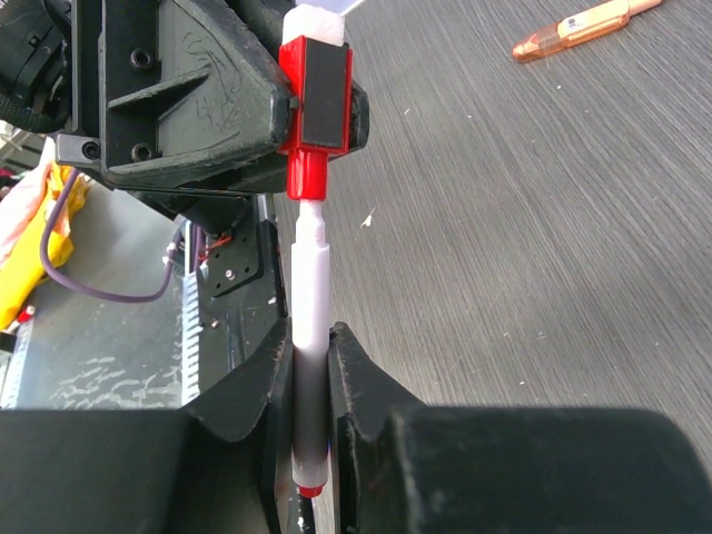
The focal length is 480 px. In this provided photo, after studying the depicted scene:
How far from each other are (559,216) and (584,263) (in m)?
0.041

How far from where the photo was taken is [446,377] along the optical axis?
1.123ft

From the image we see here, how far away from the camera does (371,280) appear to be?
0.412 meters

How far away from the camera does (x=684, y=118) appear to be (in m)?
0.335

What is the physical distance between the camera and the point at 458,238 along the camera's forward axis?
385mm

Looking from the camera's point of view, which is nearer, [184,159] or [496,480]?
[496,480]

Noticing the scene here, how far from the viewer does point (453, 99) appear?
45.2cm

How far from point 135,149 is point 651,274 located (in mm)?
298

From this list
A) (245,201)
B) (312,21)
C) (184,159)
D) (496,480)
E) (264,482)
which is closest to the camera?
(496,480)

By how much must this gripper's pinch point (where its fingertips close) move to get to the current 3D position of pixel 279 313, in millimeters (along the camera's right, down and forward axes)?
(-58, 24, 303)

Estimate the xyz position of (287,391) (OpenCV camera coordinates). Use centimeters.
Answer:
(-1.5, 2.8, 10.6)

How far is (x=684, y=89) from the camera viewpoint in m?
0.343

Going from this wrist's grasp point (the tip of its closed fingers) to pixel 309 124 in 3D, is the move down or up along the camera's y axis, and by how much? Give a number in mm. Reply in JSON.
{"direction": "up", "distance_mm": 50}

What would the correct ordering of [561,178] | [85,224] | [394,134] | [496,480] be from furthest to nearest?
1. [85,224]
2. [394,134]
3. [561,178]
4. [496,480]

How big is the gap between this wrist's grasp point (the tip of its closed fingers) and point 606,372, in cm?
22.2

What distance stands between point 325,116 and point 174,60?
65mm

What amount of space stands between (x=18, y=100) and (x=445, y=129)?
33.3 centimetres

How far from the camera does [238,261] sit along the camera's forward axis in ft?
1.627

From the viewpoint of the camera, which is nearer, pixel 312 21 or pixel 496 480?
pixel 496 480

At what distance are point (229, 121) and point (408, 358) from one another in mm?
280

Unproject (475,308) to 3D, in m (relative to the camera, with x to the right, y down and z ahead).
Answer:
(0.085, 0.030, 0.353)

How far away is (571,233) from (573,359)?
89 millimetres

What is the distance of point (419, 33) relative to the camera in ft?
1.697

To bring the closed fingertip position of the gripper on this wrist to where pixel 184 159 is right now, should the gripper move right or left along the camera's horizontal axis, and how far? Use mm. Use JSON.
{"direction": "left", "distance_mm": 33}

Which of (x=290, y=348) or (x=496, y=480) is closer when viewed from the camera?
(x=496, y=480)

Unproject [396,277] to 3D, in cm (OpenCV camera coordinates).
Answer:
(3.3, 0.9, 40.1)

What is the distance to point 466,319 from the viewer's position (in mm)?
353
